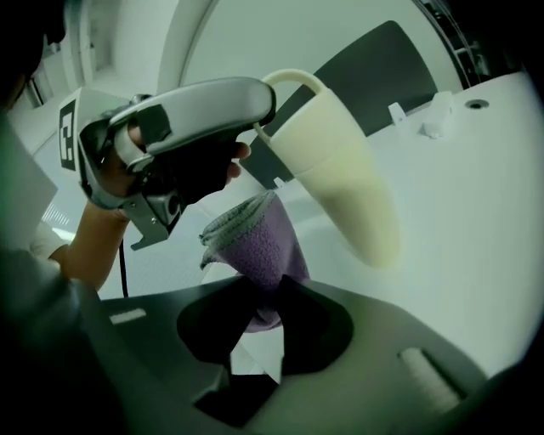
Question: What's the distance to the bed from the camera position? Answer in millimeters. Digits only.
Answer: bed not found

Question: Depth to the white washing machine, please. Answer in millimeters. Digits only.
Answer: no white washing machine visible

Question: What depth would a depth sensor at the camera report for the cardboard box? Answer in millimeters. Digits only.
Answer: no cardboard box visible

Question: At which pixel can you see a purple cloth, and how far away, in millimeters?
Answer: [254, 238], 86 mm

